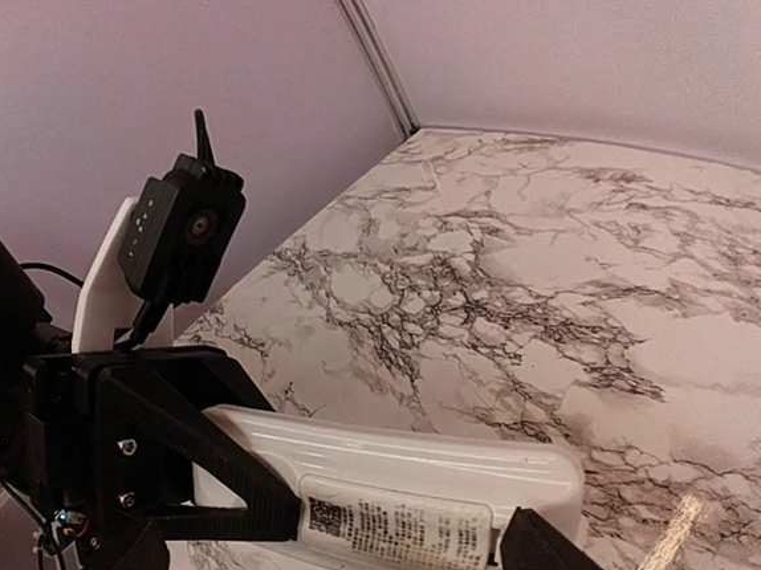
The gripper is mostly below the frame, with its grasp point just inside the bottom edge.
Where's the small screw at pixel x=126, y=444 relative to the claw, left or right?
left

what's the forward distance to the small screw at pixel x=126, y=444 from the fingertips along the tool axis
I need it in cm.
4.7

